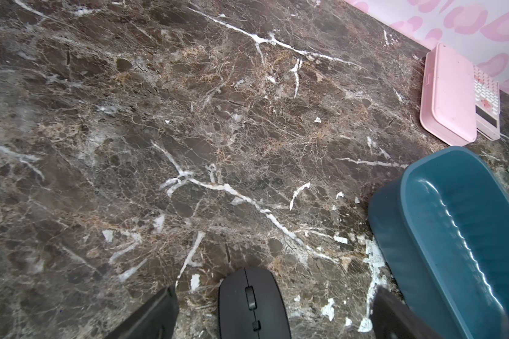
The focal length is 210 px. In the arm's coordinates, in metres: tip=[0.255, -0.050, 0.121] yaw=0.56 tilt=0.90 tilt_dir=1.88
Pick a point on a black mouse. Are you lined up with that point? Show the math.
Black mouse: at (254, 329)
Where the gripper would land if it went straight down: (241, 287)
Offset right in the image ~ 0.012 m
Offset up in the image ~ -0.029 m
Image right, in the arm's axes = (cos(yaw), sin(yaw)) = (cos(0.56), sin(0.56)) = (0.847, 0.531)
Image up, in the arm's axes = (-sin(yaw), cos(yaw)) = (-0.531, 0.847)
Move = offset right * image right + offset up * image up = 0.012 * (0.847, 0.531) + (-0.029) * (-0.531, 0.847) = (0.026, -0.018) m
Goal = tip + move = (0.255, -0.050) + (0.026, -0.018) = (0.281, -0.068) m
Length of the move = sqrt(0.026**2 + (-0.018)**2) = 0.032 m
Lined up (within 0.02 m)? 0.032 >= 0.02, so no
